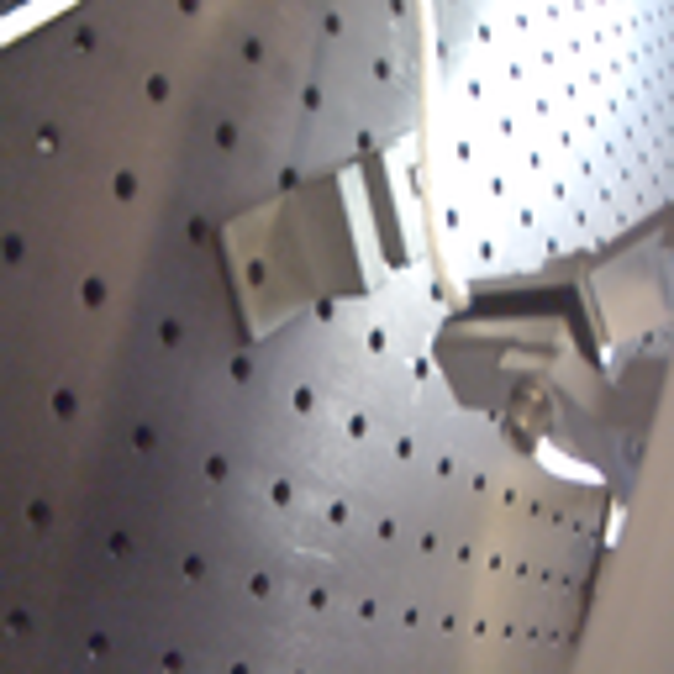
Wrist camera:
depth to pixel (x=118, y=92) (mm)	144
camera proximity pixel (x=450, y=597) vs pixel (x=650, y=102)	pixel (x=450, y=597)
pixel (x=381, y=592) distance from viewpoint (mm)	206
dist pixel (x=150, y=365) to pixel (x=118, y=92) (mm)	60
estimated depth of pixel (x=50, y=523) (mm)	135
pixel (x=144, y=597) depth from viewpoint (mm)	151
